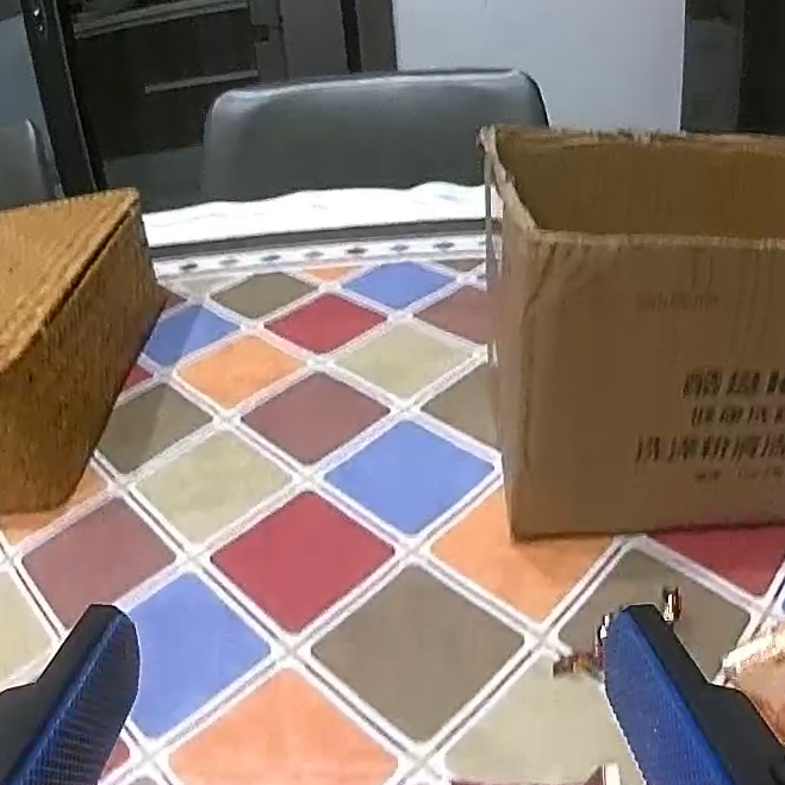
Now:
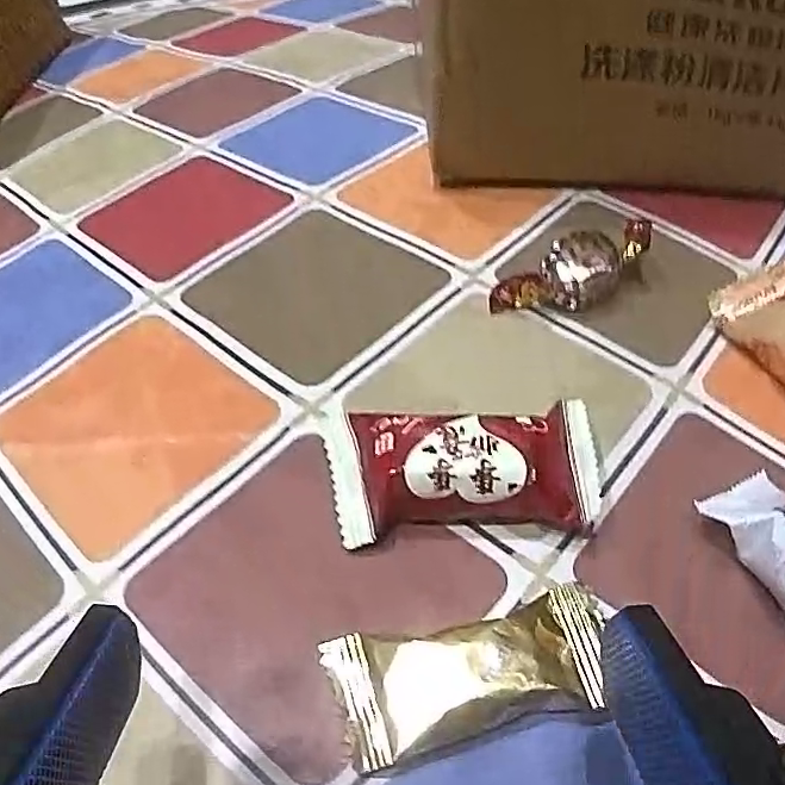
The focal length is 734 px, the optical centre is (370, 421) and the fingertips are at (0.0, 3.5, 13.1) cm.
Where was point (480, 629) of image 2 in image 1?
out of view
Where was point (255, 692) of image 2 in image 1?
out of view
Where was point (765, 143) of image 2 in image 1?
out of view
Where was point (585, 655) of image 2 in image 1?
out of view
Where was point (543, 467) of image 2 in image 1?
out of view
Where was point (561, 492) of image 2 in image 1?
out of view
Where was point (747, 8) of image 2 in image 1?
[777, 394]
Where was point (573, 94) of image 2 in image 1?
[627, 474]
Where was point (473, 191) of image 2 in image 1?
[542, 543]
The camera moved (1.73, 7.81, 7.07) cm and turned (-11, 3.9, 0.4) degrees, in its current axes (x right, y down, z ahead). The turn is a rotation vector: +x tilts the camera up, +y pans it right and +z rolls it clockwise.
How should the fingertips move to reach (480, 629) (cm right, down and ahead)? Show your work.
In image 1: out of view, so can't triangulate
Depth by eye ~ 14.3 cm
Right of the camera ~ 2.2 cm
Down from the camera ~ 4.2 cm
Offset = (right, down, depth) - fingertips = (2.2, 4.2, 14.3) - (0.0, 3.5, 13.1) = (2.2, 0.7, 1.2) cm
Between the fingers? maybe
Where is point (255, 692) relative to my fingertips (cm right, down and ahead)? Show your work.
In image 1: out of view, so can't triangulate
Depth by eye ~ 14.4 cm
Right of the camera ~ -2.4 cm
Down from the camera ~ 5.6 cm
Offset = (right, down, depth) - fingertips = (-2.4, 5.6, 14.4) - (0.0, 3.5, 13.1) = (-2.4, 2.1, 1.3) cm
Between the fingers? no
